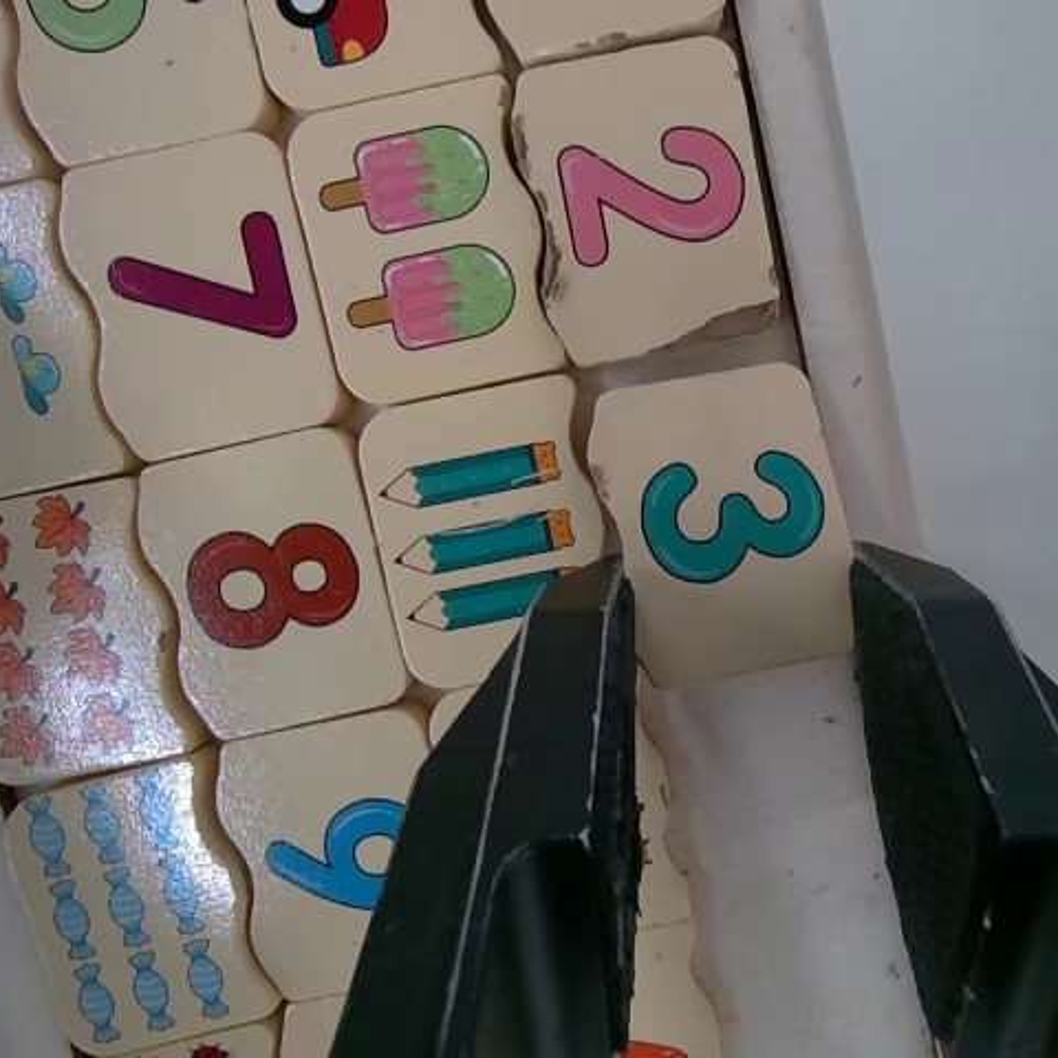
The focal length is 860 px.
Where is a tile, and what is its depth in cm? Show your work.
Pixel: (635, 144)
Opposite edges: (617, 54), (673, 342)
Span in the image = sqrt((673 - 617)**2 + (342 - 54)**2) = 293 px
True span ~ 3.4 cm
Distance = focal length * true span / span in the image = 860 * 3.4 / 293 = 10.0 cm
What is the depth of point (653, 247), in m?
0.103
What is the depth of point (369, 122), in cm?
10.1
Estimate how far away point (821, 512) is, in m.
0.101
